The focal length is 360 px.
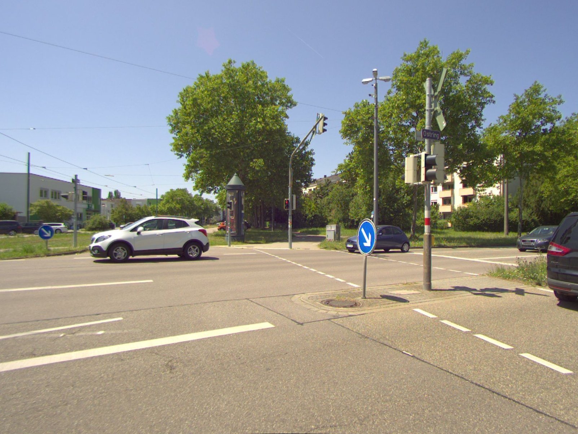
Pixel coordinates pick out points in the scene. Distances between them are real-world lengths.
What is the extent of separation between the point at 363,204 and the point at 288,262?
35576 mm

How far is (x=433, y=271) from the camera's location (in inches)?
368

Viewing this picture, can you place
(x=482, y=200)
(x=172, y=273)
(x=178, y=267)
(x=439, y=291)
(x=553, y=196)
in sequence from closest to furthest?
(x=439, y=291)
(x=172, y=273)
(x=178, y=267)
(x=553, y=196)
(x=482, y=200)

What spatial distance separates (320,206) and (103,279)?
50197mm

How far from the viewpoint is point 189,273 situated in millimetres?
9061

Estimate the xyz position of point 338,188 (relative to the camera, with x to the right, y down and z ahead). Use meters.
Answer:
(7.74, -4.26, 55.31)

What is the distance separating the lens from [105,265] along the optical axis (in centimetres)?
1067

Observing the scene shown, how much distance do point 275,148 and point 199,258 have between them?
20.5m

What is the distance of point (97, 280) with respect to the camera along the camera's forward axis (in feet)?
26.6

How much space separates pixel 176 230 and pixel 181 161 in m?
25.1

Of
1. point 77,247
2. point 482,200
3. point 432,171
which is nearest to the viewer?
point 432,171

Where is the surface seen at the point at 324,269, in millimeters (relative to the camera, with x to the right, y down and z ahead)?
(984, 1405, 9949)

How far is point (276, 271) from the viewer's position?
9.48 metres

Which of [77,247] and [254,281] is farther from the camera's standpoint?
[77,247]

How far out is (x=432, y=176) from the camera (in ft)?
24.5

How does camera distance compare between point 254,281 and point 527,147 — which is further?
point 527,147

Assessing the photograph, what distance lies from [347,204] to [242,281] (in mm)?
41699

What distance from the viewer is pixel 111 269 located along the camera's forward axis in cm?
980

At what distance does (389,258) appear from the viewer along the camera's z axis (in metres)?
12.6

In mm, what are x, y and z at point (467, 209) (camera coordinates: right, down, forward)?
(25367, -1012, 50353)

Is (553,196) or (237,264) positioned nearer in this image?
(237,264)

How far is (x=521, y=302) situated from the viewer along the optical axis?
6190mm

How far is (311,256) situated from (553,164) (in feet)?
103
